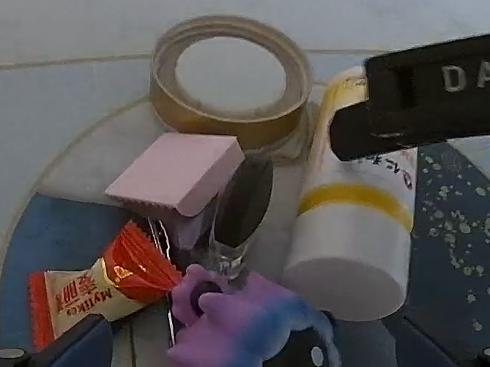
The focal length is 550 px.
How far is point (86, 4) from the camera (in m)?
0.30
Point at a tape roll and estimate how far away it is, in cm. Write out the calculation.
Location: (279, 111)
Opposite edges: (152, 58), (308, 101)
Span in pixels = sqrt((308 - 152)^2 + (101 - 58)^2) = 162 px
Physical span: about 7.5 cm
Distance = focal length * physical span / span in pixels = 550 * 7.5 / 162 = 25.5 cm
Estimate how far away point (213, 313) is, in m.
0.14
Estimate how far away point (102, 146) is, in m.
0.24
